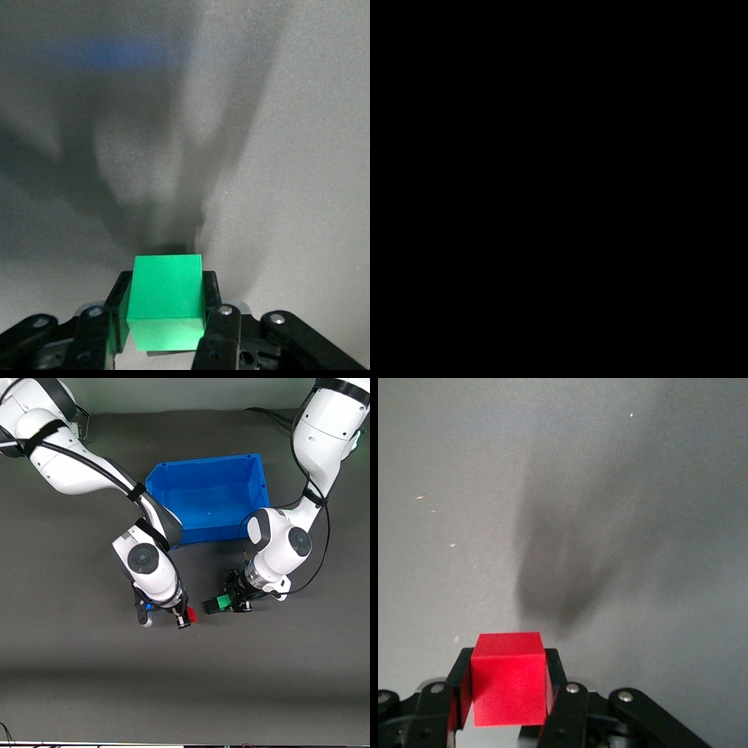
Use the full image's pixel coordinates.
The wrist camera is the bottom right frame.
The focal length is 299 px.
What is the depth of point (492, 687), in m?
0.14
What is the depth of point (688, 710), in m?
0.19
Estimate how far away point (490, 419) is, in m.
0.17
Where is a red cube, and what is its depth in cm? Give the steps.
Location: (508, 680)
Edge pixels: (509, 633), (512, 725)
Apparent span = √((512 - 509)² + (725 - 633)²) = 92 px
Actual span ≈ 4.5 cm
Distance from the camera = focal length · actual span / apparent span = 299 · 4.5 / 92 = 14.6 cm
